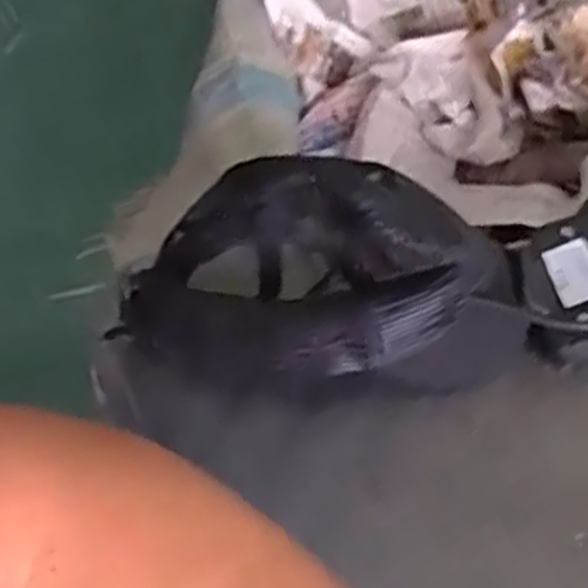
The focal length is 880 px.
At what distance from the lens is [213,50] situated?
101.4 centimetres

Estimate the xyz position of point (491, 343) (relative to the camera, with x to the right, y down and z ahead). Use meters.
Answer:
(0.112, 0.028, 0.493)

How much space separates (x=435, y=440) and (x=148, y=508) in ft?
0.858

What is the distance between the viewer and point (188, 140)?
94.3cm

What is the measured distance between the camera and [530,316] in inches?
19.49

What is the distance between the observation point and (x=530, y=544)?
425 mm

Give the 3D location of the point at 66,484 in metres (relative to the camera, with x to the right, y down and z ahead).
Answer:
(-0.062, 0.052, 0.238)

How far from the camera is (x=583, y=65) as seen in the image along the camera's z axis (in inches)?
34.83

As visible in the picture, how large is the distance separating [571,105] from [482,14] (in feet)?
0.755

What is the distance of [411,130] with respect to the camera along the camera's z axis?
923mm

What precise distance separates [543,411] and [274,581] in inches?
12.18

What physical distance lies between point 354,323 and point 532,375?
0.380ft

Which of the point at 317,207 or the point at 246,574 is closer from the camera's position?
the point at 246,574

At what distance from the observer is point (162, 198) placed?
99.5 centimetres

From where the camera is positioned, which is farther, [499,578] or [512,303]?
[512,303]

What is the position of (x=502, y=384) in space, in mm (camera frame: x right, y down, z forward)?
(120, 52, 498)

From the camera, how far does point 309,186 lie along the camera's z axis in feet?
1.606

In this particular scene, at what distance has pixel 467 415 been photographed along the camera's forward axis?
1.567 feet

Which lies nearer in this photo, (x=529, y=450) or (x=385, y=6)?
(x=529, y=450)

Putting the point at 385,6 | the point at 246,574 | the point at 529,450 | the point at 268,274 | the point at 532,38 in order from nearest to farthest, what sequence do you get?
the point at 246,574, the point at 529,450, the point at 268,274, the point at 532,38, the point at 385,6

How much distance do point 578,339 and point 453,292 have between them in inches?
3.02

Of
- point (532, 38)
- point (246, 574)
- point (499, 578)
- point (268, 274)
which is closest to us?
point (246, 574)

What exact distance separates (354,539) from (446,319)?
0.130 metres
